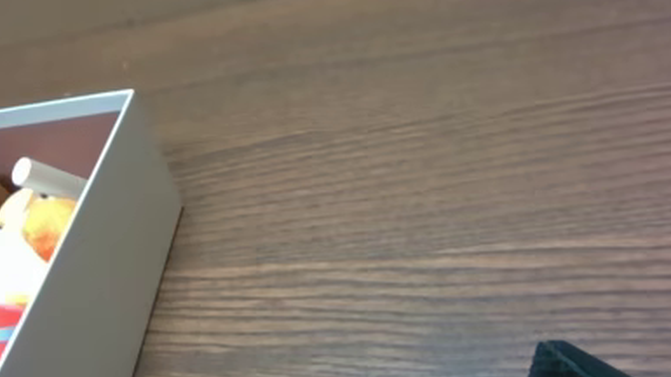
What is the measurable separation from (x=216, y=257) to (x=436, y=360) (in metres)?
0.136

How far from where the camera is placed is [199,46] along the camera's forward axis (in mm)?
541

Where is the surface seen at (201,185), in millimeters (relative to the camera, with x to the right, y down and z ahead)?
(-93, -2, 382)

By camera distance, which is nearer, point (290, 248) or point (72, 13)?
point (290, 248)

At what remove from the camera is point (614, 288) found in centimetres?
28.5

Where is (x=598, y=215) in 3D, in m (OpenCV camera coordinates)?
(0.135, 0.014, 0.318)

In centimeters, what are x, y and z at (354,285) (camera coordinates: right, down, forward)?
(0.9, 5.1, 30.4)

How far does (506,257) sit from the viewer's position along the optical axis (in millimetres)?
306

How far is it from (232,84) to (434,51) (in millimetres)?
168

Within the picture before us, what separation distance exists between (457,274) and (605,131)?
143 mm

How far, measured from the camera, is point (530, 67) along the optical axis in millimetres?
429

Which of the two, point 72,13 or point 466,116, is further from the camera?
point 72,13

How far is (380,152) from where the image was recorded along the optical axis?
0.382 metres

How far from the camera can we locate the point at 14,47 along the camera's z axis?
0.620 meters

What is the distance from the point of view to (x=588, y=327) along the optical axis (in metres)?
0.272

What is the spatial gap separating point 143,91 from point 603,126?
36.2cm

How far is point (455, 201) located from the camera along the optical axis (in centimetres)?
33.9

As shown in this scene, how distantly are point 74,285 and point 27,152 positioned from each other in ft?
0.511

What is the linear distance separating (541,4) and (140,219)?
0.378 metres

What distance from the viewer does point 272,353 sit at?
0.916ft

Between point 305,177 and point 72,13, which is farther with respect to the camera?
point 72,13

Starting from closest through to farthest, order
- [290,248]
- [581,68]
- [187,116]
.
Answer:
[290,248]
[581,68]
[187,116]

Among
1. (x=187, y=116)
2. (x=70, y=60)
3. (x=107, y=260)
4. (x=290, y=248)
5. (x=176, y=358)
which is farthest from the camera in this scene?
(x=70, y=60)
